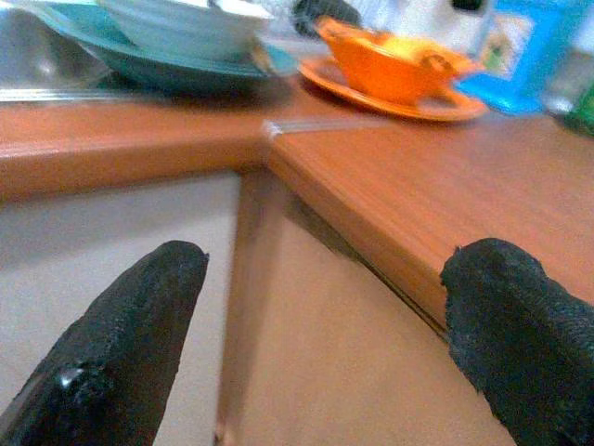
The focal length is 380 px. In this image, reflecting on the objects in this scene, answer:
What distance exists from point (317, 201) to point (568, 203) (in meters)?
0.19

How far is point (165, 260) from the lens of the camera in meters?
0.08

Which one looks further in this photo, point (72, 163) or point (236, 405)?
point (236, 405)

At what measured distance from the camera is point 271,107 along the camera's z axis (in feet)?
1.12

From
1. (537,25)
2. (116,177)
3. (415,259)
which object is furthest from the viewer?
(537,25)

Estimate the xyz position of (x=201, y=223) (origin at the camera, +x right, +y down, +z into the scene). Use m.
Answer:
(-0.084, 0.004, 0.339)

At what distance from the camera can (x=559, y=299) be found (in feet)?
0.22

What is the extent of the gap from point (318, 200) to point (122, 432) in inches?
8.35

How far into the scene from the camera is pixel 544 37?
51.3 cm

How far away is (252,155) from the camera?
0.959 ft

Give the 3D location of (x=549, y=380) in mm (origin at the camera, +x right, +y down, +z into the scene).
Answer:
(44, 28, 63)

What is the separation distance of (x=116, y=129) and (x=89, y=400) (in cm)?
23.4

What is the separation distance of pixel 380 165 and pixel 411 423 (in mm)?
190

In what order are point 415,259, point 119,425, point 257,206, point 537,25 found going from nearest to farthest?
point 119,425 → point 415,259 → point 257,206 → point 537,25

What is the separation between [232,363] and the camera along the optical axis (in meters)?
0.54

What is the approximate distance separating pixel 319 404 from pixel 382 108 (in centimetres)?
30.9

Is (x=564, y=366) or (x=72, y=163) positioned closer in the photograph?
(x=564, y=366)

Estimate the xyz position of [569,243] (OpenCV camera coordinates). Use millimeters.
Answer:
(171, 15, 229)

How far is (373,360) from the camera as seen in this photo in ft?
0.96

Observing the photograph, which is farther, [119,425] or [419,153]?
[419,153]

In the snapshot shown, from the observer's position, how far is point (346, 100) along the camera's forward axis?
15.46 inches

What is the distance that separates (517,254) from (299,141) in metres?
0.23

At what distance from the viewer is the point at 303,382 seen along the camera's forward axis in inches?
16.02
